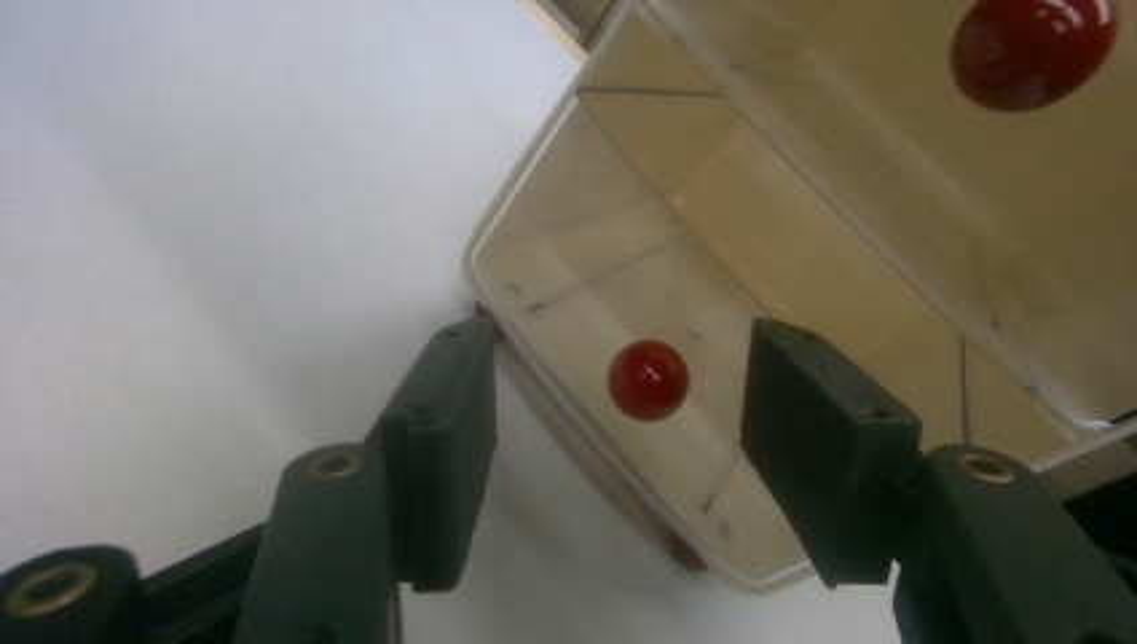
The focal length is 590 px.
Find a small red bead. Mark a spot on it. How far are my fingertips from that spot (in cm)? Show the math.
Where the fingertips would meet: pixel (613, 356), depth ~ 11.2 cm
Small red bead: pixel (650, 382), depth ~ 12.1 cm
Ahead = object depth - fingertip depth = 12.1 - 11.2 = 0.9 cm
Right of the fingertips ~ 0.8 cm
Down from the fingertips ~ 0.6 cm
Straight-line distance = sqrt(ahead**2 + right**2 + down**2) = sqrt(0.9**2 + 0.8**2 + 0.6**2) = 1.3 cm
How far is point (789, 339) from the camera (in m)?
0.090
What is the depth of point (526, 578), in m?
0.145
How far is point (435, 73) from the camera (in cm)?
28.4
